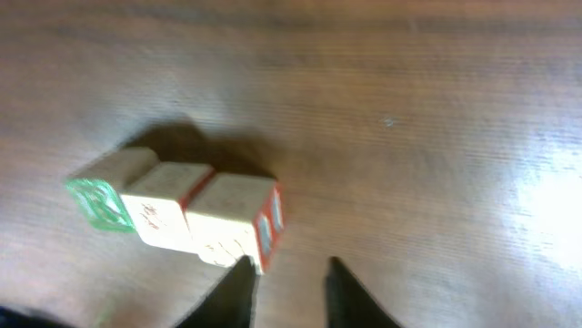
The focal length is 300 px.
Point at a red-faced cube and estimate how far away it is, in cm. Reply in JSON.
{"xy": [233, 213], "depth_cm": 11.5}
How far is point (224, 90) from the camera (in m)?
0.119
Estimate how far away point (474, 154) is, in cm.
10.1
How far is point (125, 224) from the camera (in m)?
0.137
